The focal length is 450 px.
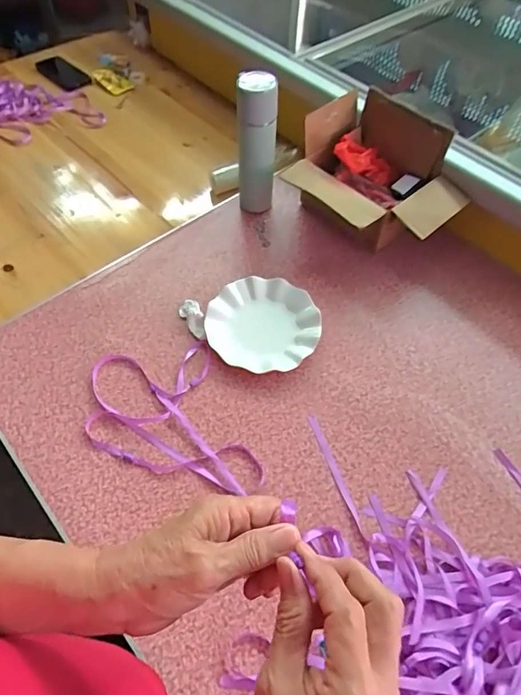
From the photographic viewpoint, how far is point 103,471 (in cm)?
62.3

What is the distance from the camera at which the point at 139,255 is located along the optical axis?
0.836 m

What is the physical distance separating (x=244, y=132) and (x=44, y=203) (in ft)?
1.484

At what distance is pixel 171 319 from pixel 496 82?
173.2cm

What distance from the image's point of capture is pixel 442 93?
191.2cm

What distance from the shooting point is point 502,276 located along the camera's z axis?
0.809 meters

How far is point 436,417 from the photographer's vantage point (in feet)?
2.212

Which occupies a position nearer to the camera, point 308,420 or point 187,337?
point 308,420

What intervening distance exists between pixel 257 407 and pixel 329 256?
0.333m

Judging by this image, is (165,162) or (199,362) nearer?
(199,362)

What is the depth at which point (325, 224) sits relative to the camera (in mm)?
889

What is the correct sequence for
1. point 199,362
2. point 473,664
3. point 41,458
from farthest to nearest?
point 199,362, point 41,458, point 473,664

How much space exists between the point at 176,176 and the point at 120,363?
1.674ft

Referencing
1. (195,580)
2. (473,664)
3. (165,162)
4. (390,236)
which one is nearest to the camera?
(195,580)

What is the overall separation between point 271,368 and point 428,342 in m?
0.268

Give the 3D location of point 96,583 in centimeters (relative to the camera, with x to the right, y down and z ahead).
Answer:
(-9.6, 13.8, 26.6)

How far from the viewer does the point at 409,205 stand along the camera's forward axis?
77.0cm

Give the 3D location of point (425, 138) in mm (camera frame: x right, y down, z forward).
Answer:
(282, -356, 775)

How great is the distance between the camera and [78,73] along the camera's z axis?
1.241 metres

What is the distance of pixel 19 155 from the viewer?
1.057m

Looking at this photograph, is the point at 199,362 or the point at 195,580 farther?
the point at 199,362

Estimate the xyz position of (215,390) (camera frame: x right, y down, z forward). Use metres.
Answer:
(-0.068, 0.066, 0.692)

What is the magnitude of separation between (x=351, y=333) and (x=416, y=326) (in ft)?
0.375
